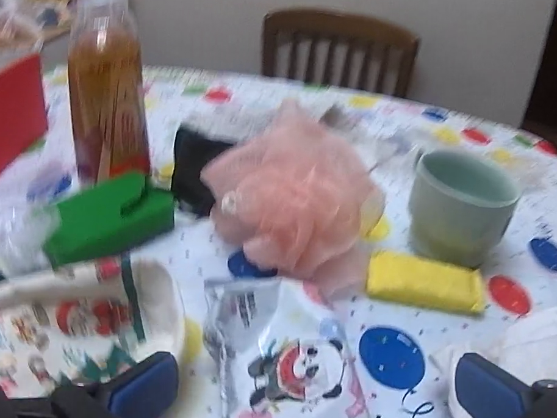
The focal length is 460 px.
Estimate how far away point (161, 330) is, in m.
0.27
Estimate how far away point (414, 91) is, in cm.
133.2
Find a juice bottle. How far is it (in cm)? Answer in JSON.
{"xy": [105, 47], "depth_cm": 30.9}
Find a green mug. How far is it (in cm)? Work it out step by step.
Location: (477, 185)
Edges: (410, 196), (510, 220)
Span in the image = sqrt((510 - 410)^2 + (220 - 196)^2) = 103 px
Physical span ≈ 8.2 cm
Depth = focal length * physical span / span in the image = 460 * 8.2 / 103 = 36.6 cm
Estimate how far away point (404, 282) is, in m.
0.33
